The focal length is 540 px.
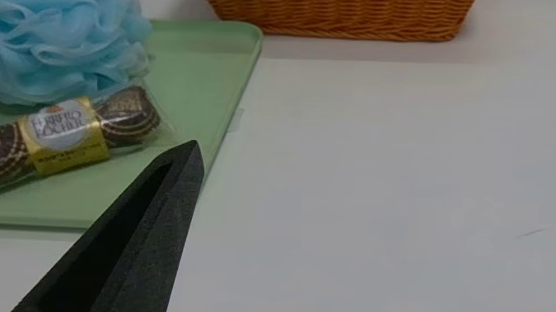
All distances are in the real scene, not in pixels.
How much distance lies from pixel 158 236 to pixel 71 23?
32.5 cm

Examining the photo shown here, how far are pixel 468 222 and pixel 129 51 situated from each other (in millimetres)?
283

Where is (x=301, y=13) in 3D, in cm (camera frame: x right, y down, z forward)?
(2.3, -12.8, 49.0)

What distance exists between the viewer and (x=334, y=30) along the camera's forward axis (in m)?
0.498

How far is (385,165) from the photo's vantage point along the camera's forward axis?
0.347 meters

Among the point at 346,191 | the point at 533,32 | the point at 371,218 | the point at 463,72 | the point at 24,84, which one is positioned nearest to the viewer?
the point at 371,218

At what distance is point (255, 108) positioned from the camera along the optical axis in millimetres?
415

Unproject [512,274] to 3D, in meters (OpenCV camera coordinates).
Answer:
(0.124, 0.063, 0.265)

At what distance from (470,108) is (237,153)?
0.178m

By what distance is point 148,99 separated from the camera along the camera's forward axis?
378 mm

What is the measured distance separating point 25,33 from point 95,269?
33.4cm

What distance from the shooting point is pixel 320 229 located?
307 mm

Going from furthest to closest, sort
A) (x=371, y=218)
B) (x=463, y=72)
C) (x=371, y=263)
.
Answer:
(x=463, y=72)
(x=371, y=218)
(x=371, y=263)

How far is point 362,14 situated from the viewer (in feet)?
1.557

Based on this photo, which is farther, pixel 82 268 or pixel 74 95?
pixel 74 95

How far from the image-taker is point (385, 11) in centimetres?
46.7

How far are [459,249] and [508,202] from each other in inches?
2.10

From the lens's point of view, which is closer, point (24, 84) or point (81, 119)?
point (81, 119)

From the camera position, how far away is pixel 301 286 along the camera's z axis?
0.275 meters

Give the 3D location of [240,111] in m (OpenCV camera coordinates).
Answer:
(-0.027, -0.033, 0.414)

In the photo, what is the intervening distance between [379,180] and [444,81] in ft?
0.466

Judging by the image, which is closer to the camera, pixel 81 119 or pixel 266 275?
pixel 266 275

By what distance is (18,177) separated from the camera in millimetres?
351
